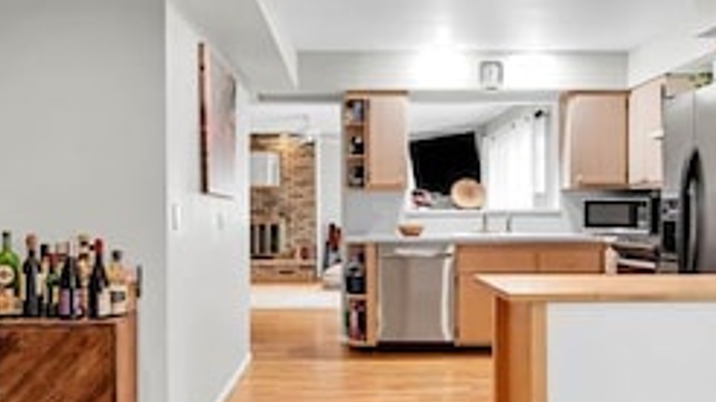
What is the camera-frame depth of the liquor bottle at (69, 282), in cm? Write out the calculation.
Opposite edges: (64, 253), (69, 319)
Physical size across the line of sight ~ 23.9 cm
Size in the image = sqrt((69 - 64)**2 + (319 - 253)**2) = 66 px
Focal length ~ 860 px
Depth = focal length * physical size / size in the image = 860 * 23.9 / 66 = 311.4 cm
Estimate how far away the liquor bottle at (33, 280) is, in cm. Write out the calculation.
Opposite edges: (31, 233), (32, 317)
Physical size across the line of sight ~ 30.8 cm
Size in the image = sqrt((32 - 31)**2 + (317 - 233)**2) = 84 px
Depth = focal length * physical size / size in the image = 860 * 30.8 / 84 = 315.3 cm
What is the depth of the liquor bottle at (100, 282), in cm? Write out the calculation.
Opposite edges: (99, 237), (99, 317)
Physical size across the line of sight ~ 29.4 cm
Size in the image = 317 - 237 = 80 px
Depth = focal length * physical size / size in the image = 860 * 29.4 / 80 = 316.1 cm
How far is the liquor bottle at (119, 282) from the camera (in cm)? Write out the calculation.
Opposite edges: (121, 249), (115, 316)
Physical size across the line of sight ~ 25.5 cm
Size in the image = sqrt((121 - 115)**2 + (316 - 249)**2) = 67 px
Depth = focal length * physical size / size in the image = 860 * 25.5 / 67 = 327.3 cm
